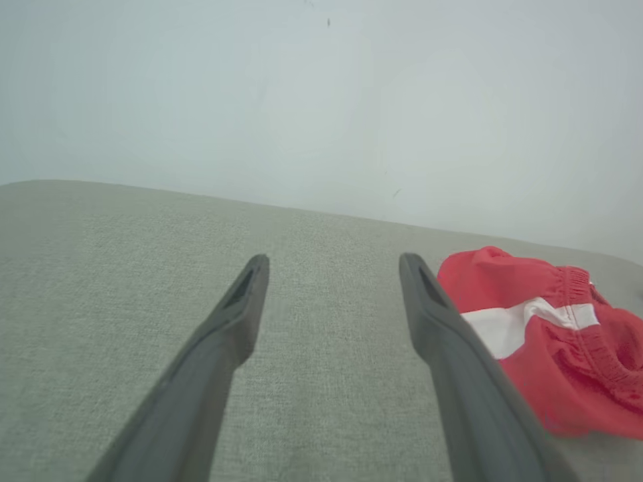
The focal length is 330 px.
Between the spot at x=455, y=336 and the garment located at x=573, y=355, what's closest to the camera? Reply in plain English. Of the two, the spot at x=455, y=336 and the garment located at x=573, y=355, the one nearest the camera is the spot at x=455, y=336.
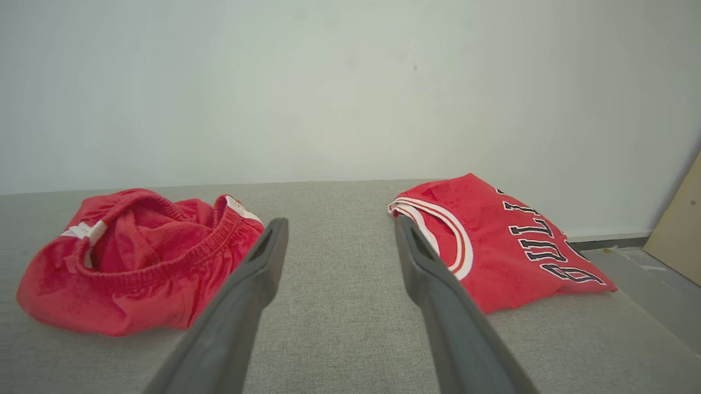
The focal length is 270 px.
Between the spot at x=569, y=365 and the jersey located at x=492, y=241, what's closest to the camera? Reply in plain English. Of the two, the spot at x=569, y=365 and the jersey located at x=492, y=241, the one nearest the camera is the spot at x=569, y=365.
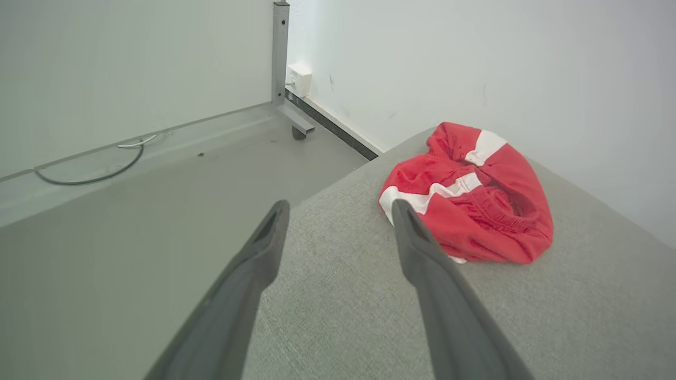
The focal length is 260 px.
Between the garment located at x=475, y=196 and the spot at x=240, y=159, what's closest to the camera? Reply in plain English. Of the two, the garment located at x=475, y=196 and the spot at x=240, y=159, the one nearest the camera is the garment located at x=475, y=196.
